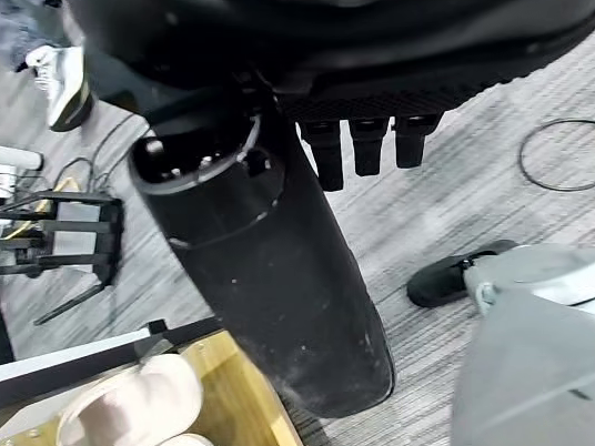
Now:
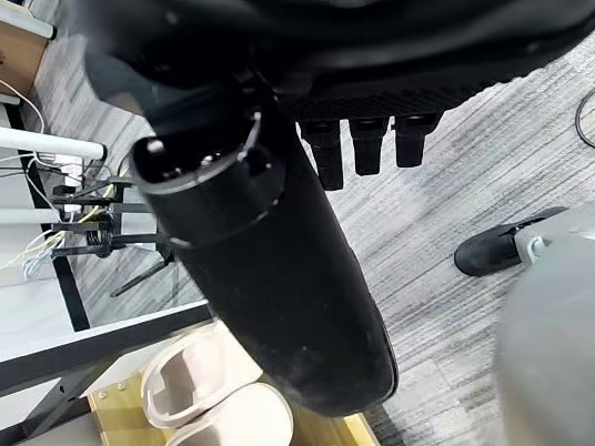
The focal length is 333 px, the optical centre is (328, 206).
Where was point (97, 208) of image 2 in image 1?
[28, 223]
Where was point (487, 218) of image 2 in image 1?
[439, 248]
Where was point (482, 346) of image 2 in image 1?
[433, 381]
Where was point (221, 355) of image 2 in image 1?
[147, 401]
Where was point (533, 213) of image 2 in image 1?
[481, 245]
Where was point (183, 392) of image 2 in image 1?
[104, 442]
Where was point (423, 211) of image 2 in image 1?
[376, 239]
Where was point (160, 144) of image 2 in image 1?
on the gripper
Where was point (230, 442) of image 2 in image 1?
out of view
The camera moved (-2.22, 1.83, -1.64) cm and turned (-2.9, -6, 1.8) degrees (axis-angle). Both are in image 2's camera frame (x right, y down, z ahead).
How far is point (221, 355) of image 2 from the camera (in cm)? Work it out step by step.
Match in image 1: (147, 401)
Lens distortion: small
Without the rotation = (147, 401) rotated by (2.9, 6, -1.8) degrees = (199, 375)
Disparity in x = 199 − 221 = -22 px
Pixels from centre = 199 − 328 = -129 px
Depth = (focal length × move right − pixels from centre × move ahead) / disparity = (333 × (-2.22) − (-129) × (-1.64)) / (-22) = (-739.26 − 211.56) / (-22) = -950.82 / (-22) = 43.2 cm
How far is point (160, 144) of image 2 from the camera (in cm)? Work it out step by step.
Match in image 1: it moves with the camera, so can't triangulate
Estimated depth ≈ 7.2 cm
